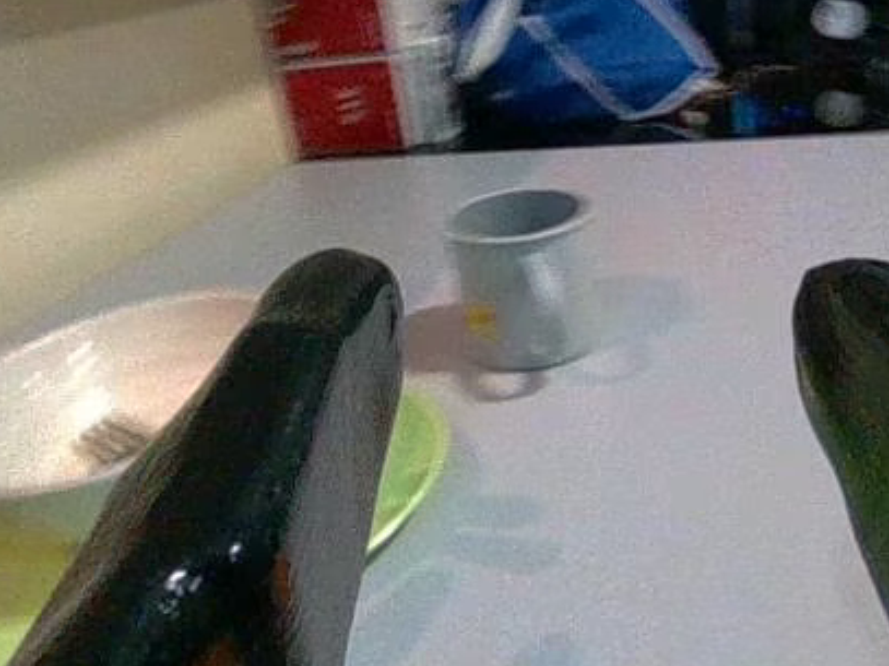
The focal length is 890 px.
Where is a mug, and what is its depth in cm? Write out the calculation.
Location: (520, 276)
Edge pixels: (459, 279), (584, 279)
Size in pixels = 584 − 459 = 125 px
Actual size ≈ 6.5 cm
Depth = focal length × actual size / size in pixels = 890 × 6.5 / 125 = 46.3 cm
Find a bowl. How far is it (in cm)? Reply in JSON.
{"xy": [95, 405], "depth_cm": 40.4}
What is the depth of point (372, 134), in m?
0.97
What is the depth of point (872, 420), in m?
0.08
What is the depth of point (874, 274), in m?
0.09
